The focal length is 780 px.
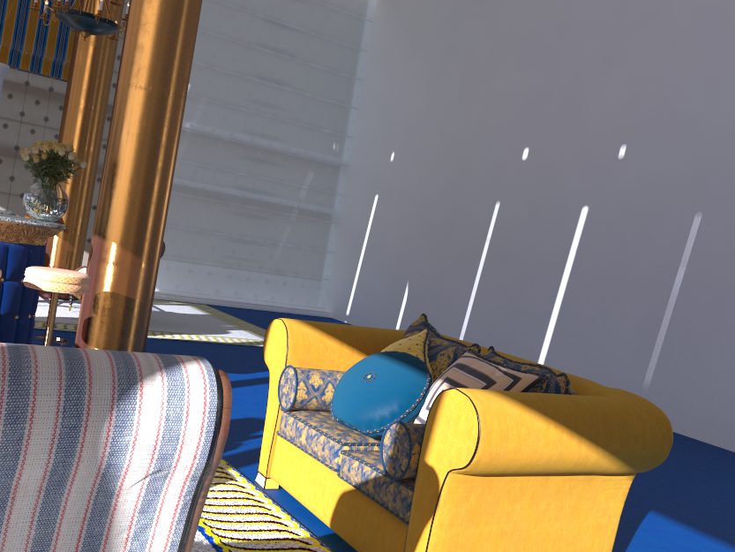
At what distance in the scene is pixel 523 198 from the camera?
970cm

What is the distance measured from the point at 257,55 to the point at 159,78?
23.5 ft

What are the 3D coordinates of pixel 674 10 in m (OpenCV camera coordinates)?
(3.23, -2.79, 8.08)

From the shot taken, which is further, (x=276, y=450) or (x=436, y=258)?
(x=436, y=258)

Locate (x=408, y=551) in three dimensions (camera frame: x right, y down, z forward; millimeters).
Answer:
(144, 967, 2756)

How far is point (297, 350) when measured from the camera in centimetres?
387

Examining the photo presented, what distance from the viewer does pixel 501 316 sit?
385 inches

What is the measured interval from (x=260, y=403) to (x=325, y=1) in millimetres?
8995

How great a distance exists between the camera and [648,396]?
7780mm

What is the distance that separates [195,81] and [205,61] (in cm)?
35

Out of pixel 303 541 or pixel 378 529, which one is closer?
pixel 378 529

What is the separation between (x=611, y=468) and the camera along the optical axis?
290cm

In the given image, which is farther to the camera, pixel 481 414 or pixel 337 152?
pixel 337 152

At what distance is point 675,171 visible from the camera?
25.7 feet

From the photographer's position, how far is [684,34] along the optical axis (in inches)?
313

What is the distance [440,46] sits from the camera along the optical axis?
11643 mm

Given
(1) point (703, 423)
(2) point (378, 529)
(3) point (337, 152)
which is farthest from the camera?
(3) point (337, 152)

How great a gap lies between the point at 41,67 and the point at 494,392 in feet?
33.4

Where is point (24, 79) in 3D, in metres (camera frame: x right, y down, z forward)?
(-4.72, -2.71, 10.95)

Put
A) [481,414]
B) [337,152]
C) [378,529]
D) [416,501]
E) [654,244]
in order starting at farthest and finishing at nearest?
[337,152]
[654,244]
[378,529]
[416,501]
[481,414]

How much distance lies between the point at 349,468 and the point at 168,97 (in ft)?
11.6

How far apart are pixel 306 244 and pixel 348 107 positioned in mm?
2451

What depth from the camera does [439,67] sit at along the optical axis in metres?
11.6
